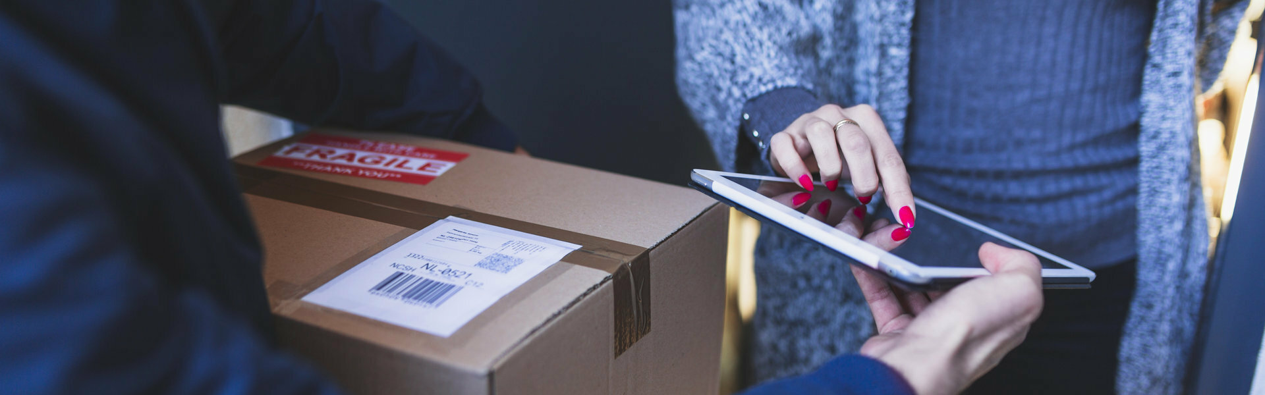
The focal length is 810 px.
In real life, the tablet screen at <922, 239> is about 22 cm long.
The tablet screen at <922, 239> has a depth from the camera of 48 cm.
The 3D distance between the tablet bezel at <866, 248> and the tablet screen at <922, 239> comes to 10 cm.
